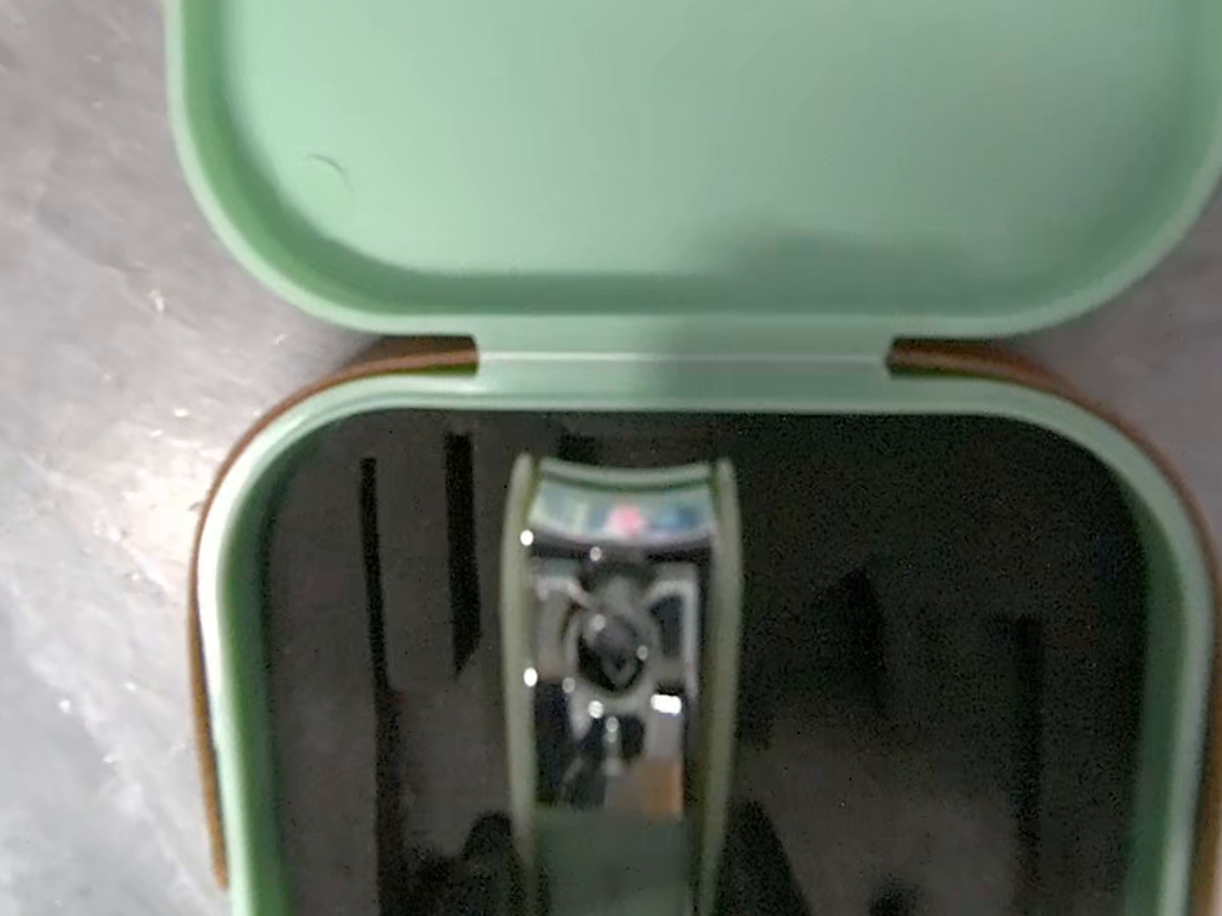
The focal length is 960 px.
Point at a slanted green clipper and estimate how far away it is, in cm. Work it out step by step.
Location: (618, 544)
Edges: (514, 819), (724, 819)
Apparent size = 724 - 514 = 210 px
True size ≈ 1.7 cm
Depth = focal length × true size / apparent size = 960 × 1.7 / 210 = 7.8 cm
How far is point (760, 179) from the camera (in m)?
0.104
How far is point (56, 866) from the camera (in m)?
0.139
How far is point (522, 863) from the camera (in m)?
0.086
